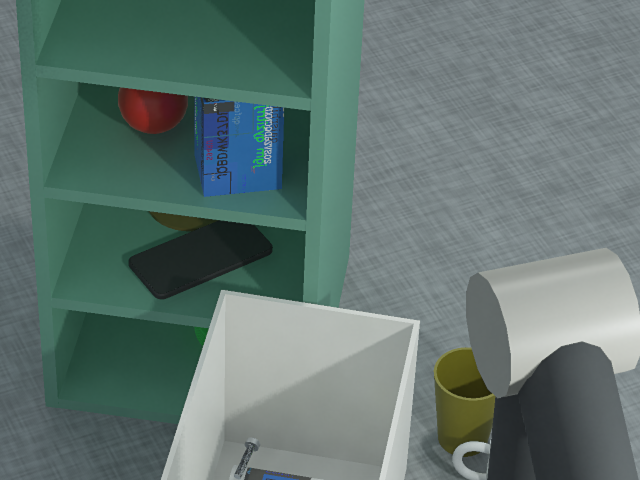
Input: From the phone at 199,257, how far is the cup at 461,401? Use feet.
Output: 1.0 feet
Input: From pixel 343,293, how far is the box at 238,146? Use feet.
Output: 1.4 feet
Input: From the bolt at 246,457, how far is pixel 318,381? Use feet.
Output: 0.4 feet
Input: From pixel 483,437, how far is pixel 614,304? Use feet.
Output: 2.7 feet
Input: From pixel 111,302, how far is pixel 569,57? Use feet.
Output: 2.8 feet
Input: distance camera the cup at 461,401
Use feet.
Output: 7.4 feet
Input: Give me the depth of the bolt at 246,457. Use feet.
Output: 7.4 feet
